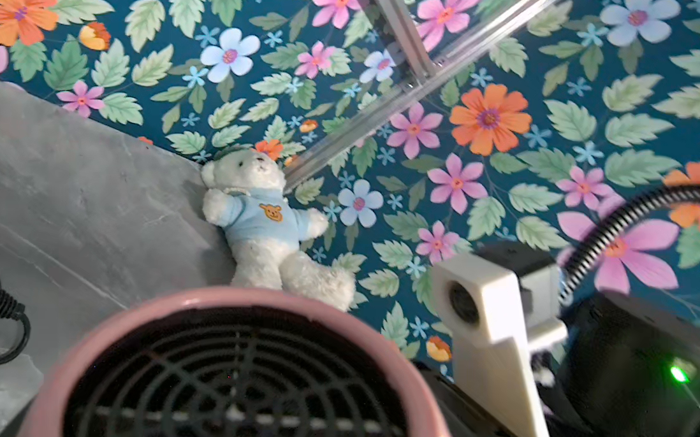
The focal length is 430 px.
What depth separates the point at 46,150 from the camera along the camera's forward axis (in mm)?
399

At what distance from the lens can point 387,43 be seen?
711 mm

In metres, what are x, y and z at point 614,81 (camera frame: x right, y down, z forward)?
(0.391, -0.205, 0.758)

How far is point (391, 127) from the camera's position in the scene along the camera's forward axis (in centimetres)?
87.4

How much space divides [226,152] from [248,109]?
10.1 centimetres

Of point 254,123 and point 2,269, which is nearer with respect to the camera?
point 2,269

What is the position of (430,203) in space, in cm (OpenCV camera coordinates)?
(13.2, -3.0, 83.4)

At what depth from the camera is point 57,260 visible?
1.179 feet

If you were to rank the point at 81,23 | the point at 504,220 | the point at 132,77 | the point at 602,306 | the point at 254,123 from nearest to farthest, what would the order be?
the point at 602,306 → the point at 81,23 → the point at 132,77 → the point at 254,123 → the point at 504,220

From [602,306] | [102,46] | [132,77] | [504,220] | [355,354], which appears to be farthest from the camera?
[504,220]

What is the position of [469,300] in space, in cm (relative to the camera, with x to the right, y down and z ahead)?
(5.1, 3.4, 22.1)

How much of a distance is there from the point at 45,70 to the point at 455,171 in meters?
0.67

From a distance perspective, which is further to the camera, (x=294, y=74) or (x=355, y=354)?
(x=294, y=74)

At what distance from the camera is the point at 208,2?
0.47 metres

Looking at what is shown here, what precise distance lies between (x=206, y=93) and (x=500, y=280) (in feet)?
1.65

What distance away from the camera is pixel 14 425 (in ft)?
0.20

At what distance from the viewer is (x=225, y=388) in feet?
0.23

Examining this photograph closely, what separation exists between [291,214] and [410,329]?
29.0 centimetres

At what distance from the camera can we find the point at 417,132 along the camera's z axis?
858 millimetres

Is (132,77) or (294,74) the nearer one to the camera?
(132,77)

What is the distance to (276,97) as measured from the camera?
2.222 feet

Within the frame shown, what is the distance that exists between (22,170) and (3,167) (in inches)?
0.77

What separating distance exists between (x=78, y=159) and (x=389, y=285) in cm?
58.0
